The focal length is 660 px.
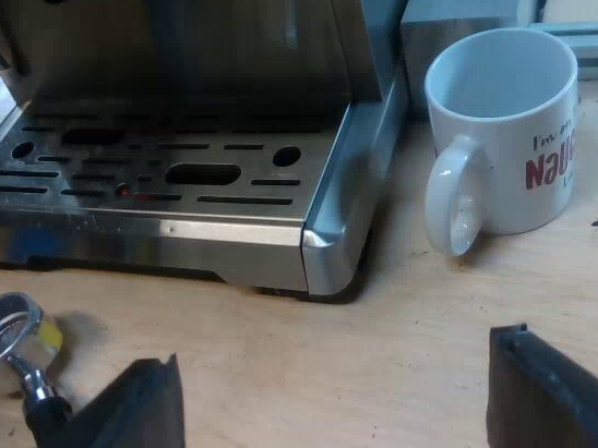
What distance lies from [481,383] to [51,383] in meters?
0.269

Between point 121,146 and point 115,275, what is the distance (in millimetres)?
94

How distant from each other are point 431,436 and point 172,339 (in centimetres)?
17.8

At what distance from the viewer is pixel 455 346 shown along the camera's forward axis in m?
0.374

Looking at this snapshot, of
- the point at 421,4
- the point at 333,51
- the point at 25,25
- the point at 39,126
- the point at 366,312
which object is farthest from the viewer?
the point at 39,126

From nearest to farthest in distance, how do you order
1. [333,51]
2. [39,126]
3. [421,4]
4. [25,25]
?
[333,51] < [421,4] < [25,25] < [39,126]

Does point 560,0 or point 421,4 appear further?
point 560,0

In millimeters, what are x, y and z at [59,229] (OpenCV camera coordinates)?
(-161, 4, 456)

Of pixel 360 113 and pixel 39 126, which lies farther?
pixel 39 126

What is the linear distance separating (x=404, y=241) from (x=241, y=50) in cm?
17.0

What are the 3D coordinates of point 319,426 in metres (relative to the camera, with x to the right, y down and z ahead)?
(0.011, 0.112, 0.365)

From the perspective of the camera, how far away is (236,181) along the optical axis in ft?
1.411

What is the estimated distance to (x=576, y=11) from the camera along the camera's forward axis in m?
0.541

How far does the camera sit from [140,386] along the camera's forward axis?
0.328 ft

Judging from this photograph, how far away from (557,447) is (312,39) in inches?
14.82

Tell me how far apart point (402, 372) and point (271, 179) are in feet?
0.472

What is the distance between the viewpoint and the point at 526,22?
18.84 inches

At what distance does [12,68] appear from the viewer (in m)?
0.538

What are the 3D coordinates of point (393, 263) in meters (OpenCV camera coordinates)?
(0.061, 0.025, 0.426)

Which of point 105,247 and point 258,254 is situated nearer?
point 258,254

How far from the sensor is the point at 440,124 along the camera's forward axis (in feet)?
1.232

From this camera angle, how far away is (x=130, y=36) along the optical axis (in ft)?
1.569

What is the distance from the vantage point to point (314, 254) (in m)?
0.385
